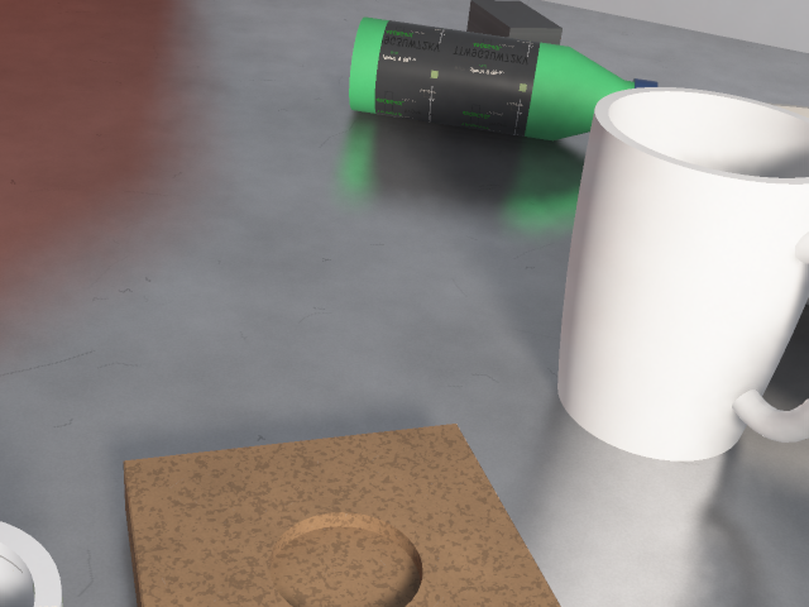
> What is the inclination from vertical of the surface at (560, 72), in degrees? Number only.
43
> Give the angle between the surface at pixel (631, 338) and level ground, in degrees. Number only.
86
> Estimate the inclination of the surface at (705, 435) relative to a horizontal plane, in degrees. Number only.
82
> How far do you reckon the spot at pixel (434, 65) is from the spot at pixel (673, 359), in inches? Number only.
11.8
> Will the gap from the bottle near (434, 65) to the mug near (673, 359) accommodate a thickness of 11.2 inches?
No.
